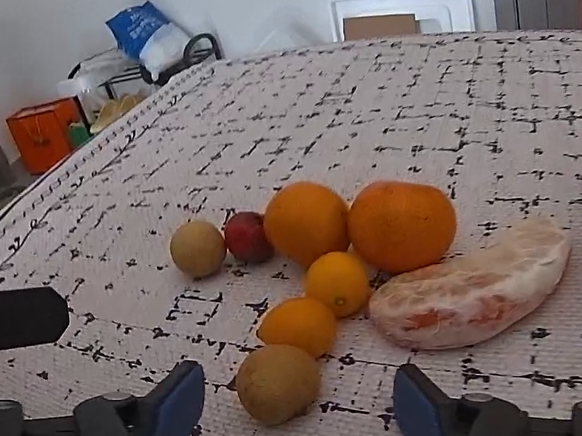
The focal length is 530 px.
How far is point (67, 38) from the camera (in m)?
2.044
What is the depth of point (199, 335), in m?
0.215
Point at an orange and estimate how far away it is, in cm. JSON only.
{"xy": [402, 224], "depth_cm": 19.5}
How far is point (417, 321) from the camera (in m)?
0.174
